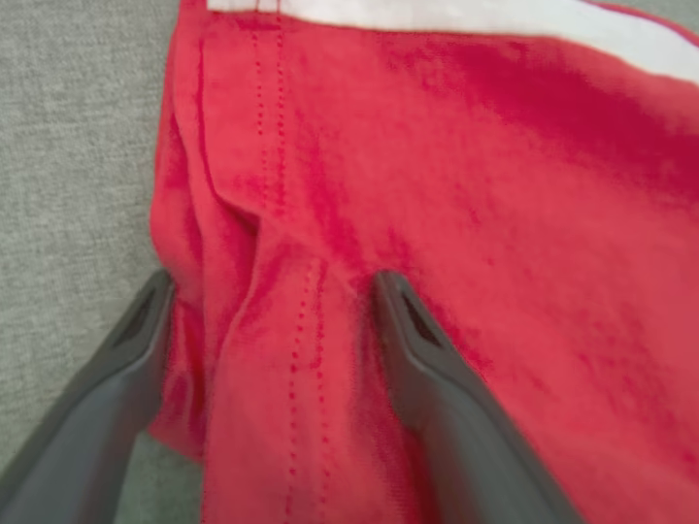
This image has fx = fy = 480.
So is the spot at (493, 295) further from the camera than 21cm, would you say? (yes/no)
no
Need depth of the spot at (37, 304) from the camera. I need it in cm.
about 7.7cm
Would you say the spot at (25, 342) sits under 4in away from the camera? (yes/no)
yes
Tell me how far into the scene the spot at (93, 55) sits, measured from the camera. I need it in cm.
about 9.9cm
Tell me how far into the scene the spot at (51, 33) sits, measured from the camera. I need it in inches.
about 3.8in
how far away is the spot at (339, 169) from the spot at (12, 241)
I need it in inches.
about 2.7in
